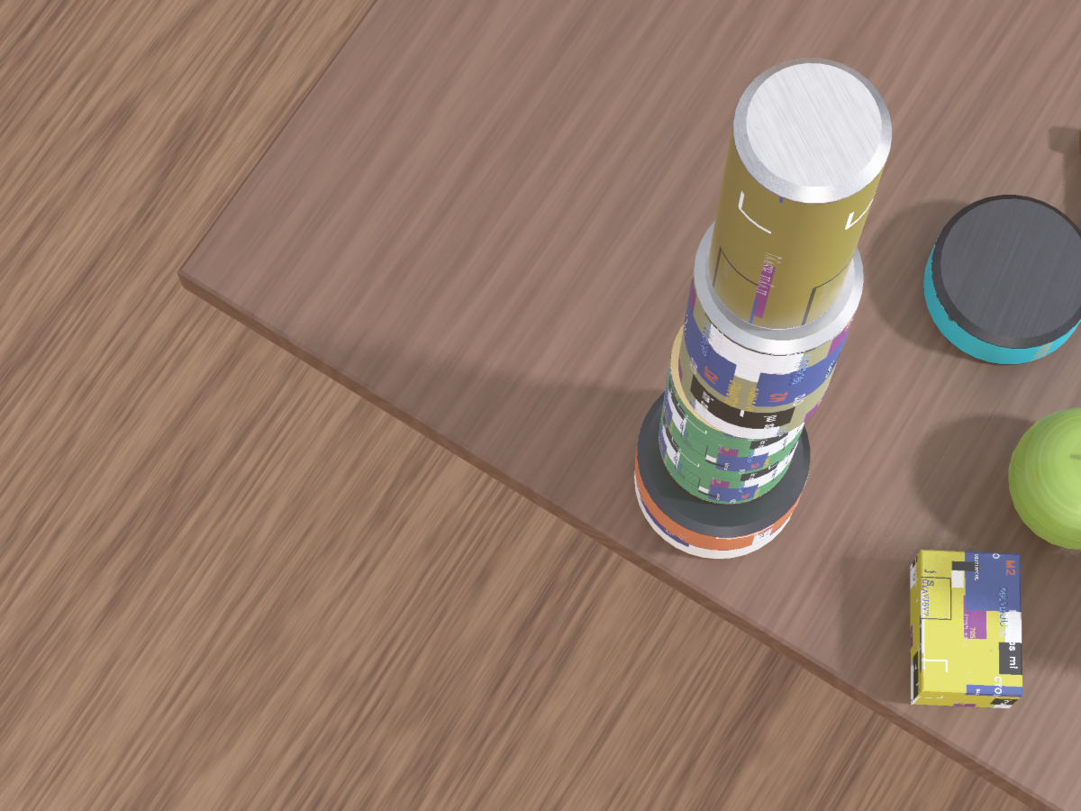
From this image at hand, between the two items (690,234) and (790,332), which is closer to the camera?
(790,332)

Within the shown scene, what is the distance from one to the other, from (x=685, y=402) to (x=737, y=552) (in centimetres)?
18.0

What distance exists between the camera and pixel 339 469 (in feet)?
6.276

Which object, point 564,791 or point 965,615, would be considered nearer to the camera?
point 965,615

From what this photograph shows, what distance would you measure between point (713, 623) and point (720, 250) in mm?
1049

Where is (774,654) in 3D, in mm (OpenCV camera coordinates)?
(188, 201, 1865)

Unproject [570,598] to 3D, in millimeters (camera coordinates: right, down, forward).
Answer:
(24, 157, 1879)

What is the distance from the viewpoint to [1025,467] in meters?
1.148

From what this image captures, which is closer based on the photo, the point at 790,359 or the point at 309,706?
the point at 790,359

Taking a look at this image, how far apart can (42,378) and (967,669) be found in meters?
1.033

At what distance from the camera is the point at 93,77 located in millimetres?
2021

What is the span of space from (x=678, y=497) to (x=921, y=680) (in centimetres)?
14.9

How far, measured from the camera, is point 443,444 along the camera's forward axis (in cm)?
122.5

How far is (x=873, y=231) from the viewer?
4.066ft

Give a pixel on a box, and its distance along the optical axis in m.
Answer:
[966,629], 1.135 m

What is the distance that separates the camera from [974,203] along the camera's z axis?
121.0 cm

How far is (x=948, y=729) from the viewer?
1.158m

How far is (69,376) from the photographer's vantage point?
193.8cm
